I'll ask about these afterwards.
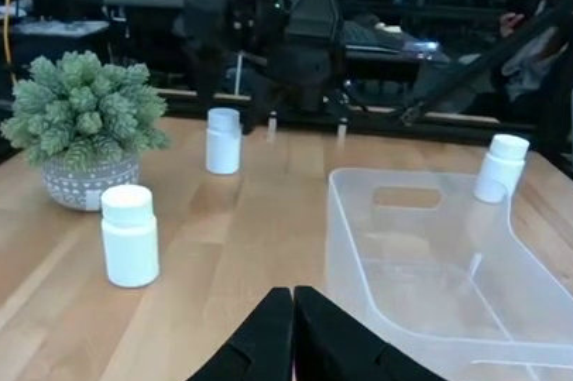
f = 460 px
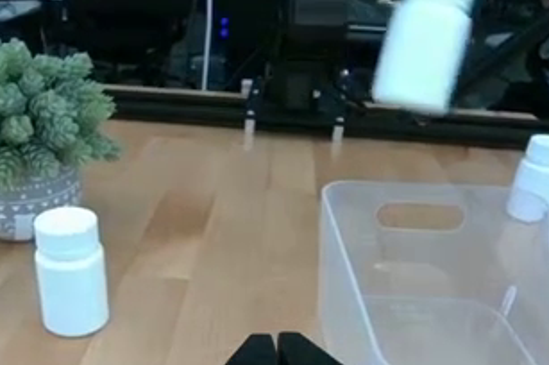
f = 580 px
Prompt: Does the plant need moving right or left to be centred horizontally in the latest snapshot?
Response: Right

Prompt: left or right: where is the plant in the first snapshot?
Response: Left

